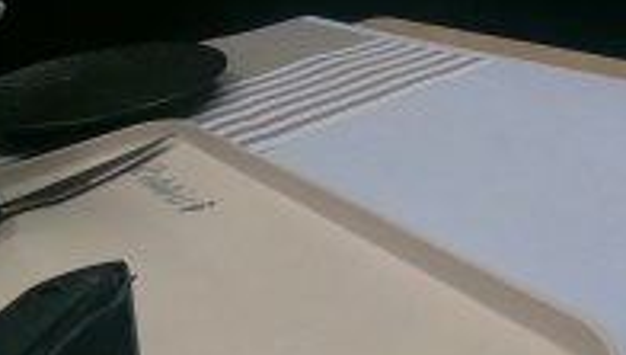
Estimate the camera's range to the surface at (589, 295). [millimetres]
about 274 mm

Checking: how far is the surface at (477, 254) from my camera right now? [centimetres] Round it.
about 32 cm

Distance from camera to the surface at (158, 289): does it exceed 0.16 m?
yes

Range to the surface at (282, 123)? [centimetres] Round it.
about 50 cm

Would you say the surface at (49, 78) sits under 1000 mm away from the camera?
yes

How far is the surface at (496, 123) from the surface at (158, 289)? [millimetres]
about 249 mm

